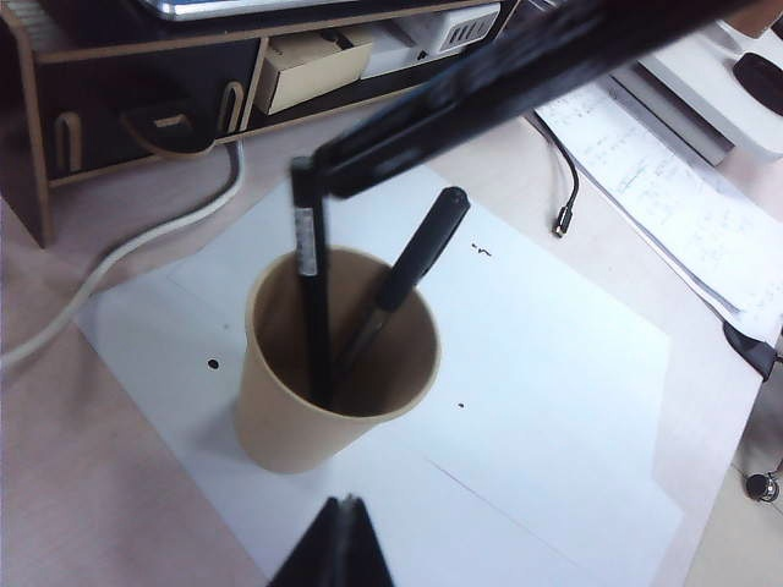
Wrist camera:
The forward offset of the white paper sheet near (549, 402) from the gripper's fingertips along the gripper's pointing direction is 21.0 centimeters.
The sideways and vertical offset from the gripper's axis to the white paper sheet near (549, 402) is 10.0 centimeters to the right and 15.0 centimeters down.
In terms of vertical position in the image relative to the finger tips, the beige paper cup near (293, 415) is further up.
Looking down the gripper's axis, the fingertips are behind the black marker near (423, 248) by 12.6 centimeters.
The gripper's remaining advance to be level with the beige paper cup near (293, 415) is 8.4 centimeters.
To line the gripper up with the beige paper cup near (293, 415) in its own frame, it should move 3.0 centimeters to the left and 5.1 centimeters down.
